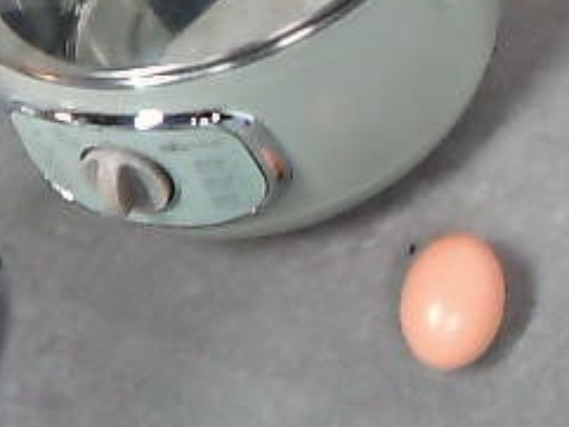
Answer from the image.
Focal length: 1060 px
| the brown egg aperture needed (centimeters) | 4 |
